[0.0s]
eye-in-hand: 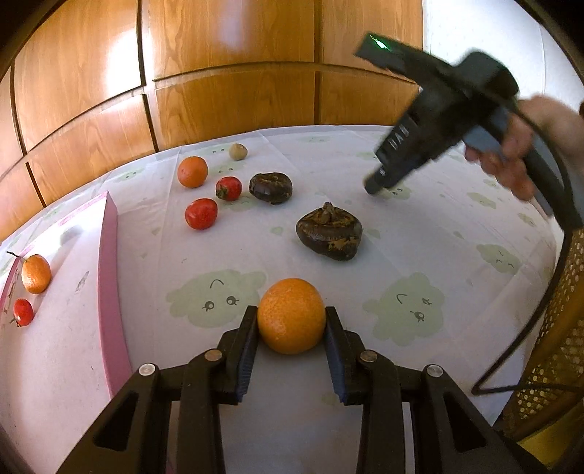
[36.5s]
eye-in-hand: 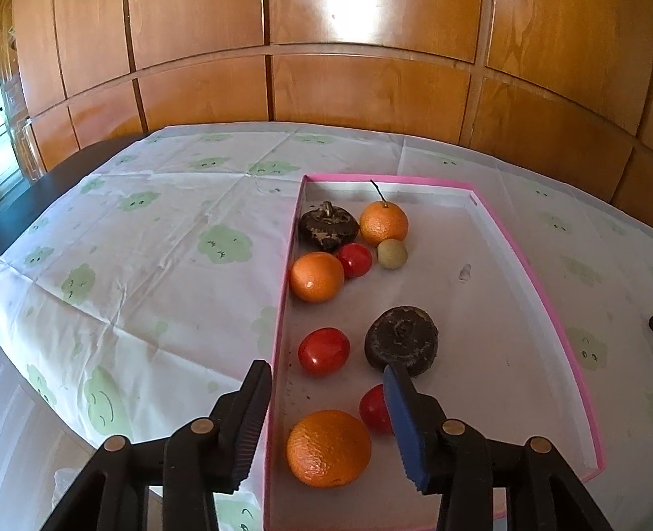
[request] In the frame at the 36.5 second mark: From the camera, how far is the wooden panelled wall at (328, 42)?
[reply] Estimated at 43.3 centimeters.
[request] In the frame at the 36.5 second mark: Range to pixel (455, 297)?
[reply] Depth: 21.6 centimeters.
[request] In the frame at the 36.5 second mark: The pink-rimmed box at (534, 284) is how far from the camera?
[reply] Its depth is about 19.2 centimeters.
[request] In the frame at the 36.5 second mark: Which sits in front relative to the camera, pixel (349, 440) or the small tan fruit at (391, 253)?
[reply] Pixel (349, 440) is in front.
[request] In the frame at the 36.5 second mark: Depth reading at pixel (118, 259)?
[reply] Pixel (118, 259) sits about 25.3 centimeters away.
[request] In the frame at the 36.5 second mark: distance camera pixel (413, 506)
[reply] Somewhere near 11.2 centimeters.
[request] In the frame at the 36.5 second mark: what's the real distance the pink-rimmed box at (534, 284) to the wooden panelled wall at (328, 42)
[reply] Looks like 49.9 centimeters.
